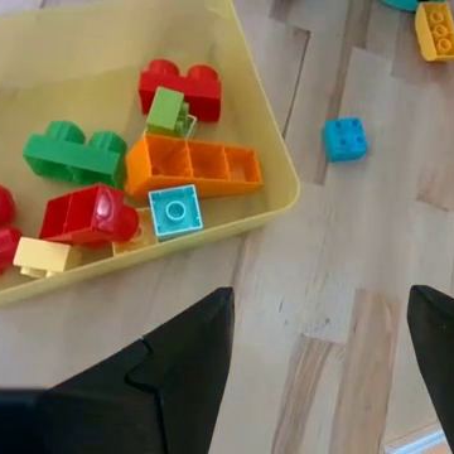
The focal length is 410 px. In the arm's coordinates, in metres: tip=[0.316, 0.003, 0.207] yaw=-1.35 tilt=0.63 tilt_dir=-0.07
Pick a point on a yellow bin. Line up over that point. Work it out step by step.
Yellow bin: pixel (71, 51)
Spot straight below the gripper: (244, 324)
Gap right in the picture ≈ -0.147 m
Gap up in the picture ≈ 0.216 m
Picture right, in the arm's axes = (cos(yaw), sin(yaw)) = (cos(-1.35), sin(-1.35)) = (0.219, -0.976)
Picture up, in the arm's axes = (-sin(yaw), cos(yaw)) = (0.976, 0.219)
Move = gap right · picture right + gap up · picture up = -0.147 · (0.219, -0.976) + 0.216 · (0.976, 0.219) = (0.179, 0.191) m
Goal = tip + move = (0.316, 0.003) + (0.179, 0.191) = (0.495, 0.194) m
Distance to move = √(0.179² + 0.191²) = 0.262 m
Lined up to begin with (within 0.02 m)? 0.262 ≥ 0.02, so no
